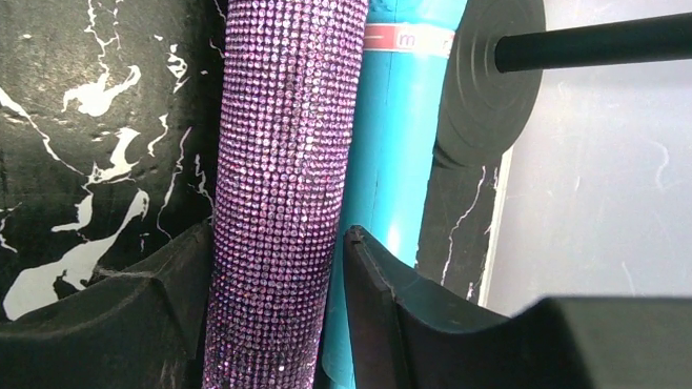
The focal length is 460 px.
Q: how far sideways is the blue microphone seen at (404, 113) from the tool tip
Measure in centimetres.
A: 4.4 centimetres to the right
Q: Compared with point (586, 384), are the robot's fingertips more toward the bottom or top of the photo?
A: top
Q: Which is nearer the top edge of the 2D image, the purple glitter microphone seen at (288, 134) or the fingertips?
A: the purple glitter microphone seen at (288, 134)
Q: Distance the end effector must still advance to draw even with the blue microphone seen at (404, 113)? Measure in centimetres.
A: 3.5 centimetres
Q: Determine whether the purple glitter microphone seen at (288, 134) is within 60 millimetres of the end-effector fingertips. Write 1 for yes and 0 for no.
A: 1
